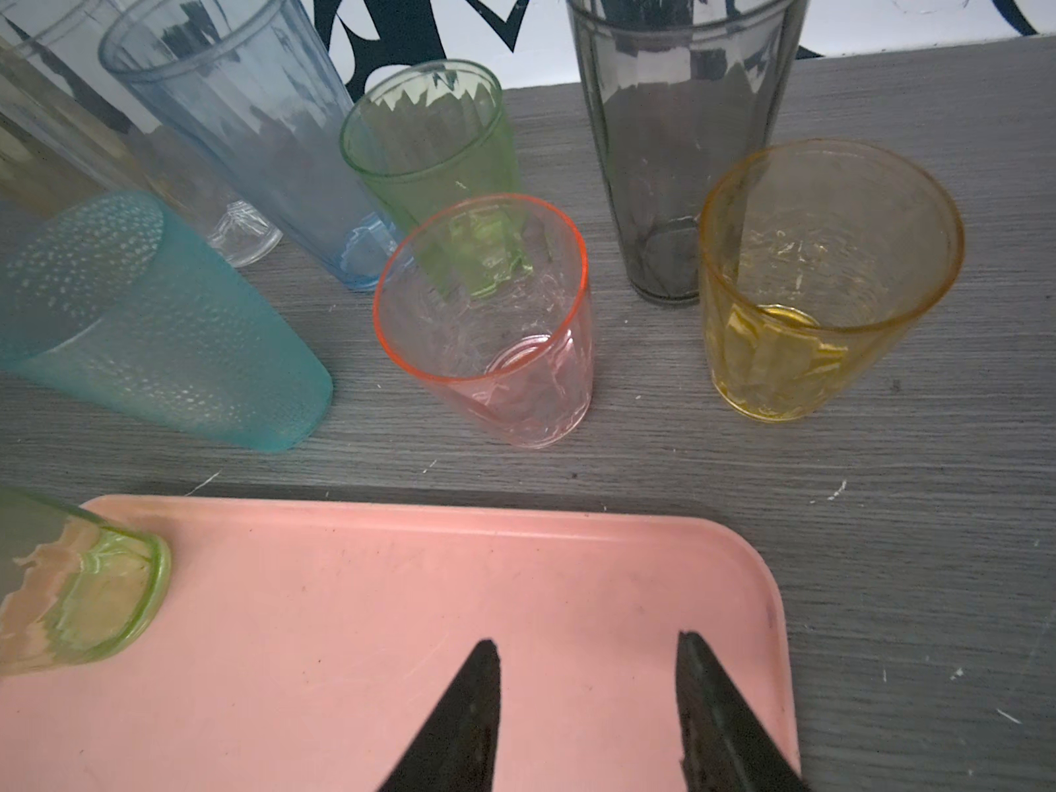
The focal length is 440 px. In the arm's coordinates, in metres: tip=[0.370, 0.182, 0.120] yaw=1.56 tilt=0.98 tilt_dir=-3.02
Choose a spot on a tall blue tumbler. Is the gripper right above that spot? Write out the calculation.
Tall blue tumbler: pixel (228, 67)
Going straight down, the gripper lands at: (636, 654)
Error right in the image ≈ -0.140 m
Error up in the image ≈ 0.198 m
Image right, in the arm's axes = (cos(yaw), sin(yaw)) = (cos(1.56), sin(1.56)) = (0.011, 1.000)
Image up, in the arm's axes = (-sin(yaw), cos(yaw)) = (-1.000, 0.011)
Move = error right × image right + error up × image up = -0.140 × (0.011, 1.000) + 0.198 × (-1.000, 0.011) = (-0.200, -0.138) m
Target = tip + move = (0.370, 0.182) + (-0.200, -0.138) = (0.170, 0.044) m
Length of the move = √((-0.200)² + (-0.138)²) = 0.243 m
Lined up (within 0.02 m)? 0.243 ≥ 0.02, so no
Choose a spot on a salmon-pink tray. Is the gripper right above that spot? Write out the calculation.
Salmon-pink tray: pixel (329, 608)
Going straight down, the gripper lands at: (636, 654)
Error right in the image ≈ -0.145 m
Error up in the image ≈ 0.019 m
Image right, in the arm's axes = (cos(yaw), sin(yaw)) = (cos(1.56), sin(1.56)) = (0.011, 1.000)
Image up, in the arm's axes = (-sin(yaw), cos(yaw)) = (-1.000, 0.011)
Move = error right × image right + error up × image up = -0.145 × (0.011, 1.000) + 0.019 × (-1.000, 0.011) = (-0.021, -0.145) m
Target = tip + move = (0.370, 0.182) + (-0.021, -0.145) = (0.349, 0.037) m
Length of the move = √((-0.021)² + (-0.145)²) = 0.147 m
Lined up (within 0.02 m)? 0.147 ≥ 0.02, so no
